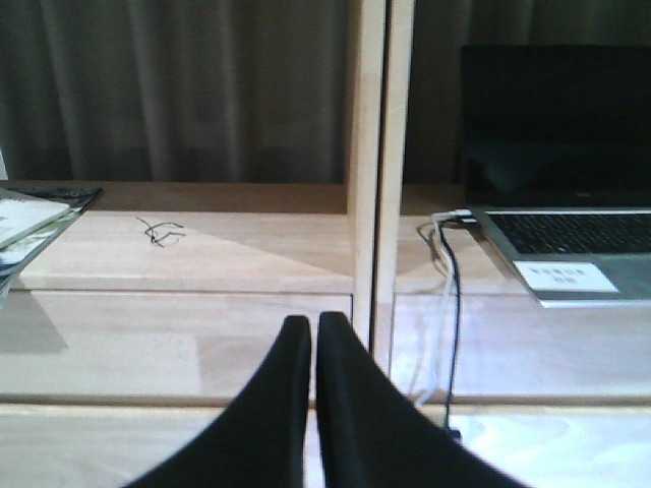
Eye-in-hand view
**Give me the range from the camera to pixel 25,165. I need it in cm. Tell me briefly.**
Close to 82.1 cm.

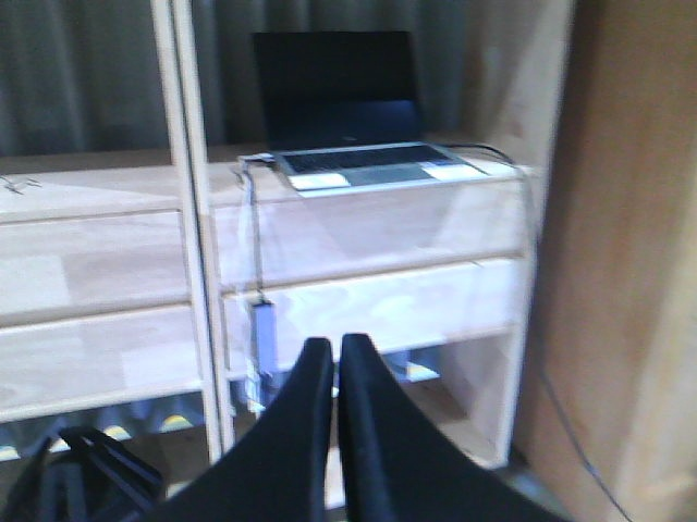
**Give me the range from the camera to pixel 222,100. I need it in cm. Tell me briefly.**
Close to 108.5 cm.

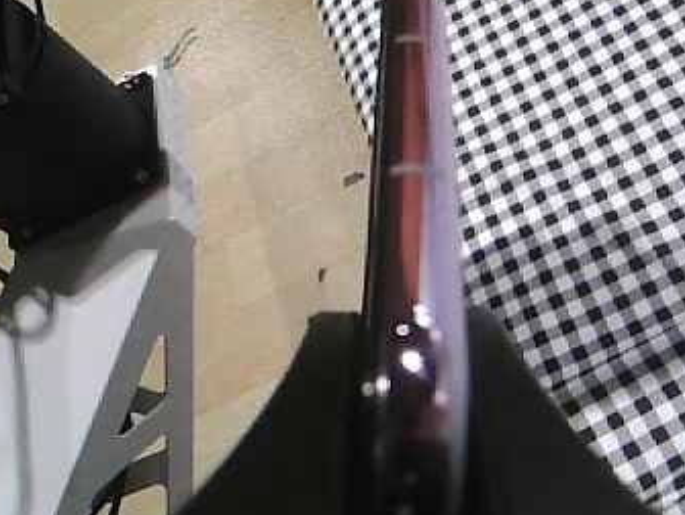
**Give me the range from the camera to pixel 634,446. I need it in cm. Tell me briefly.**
Close to 62.1 cm.

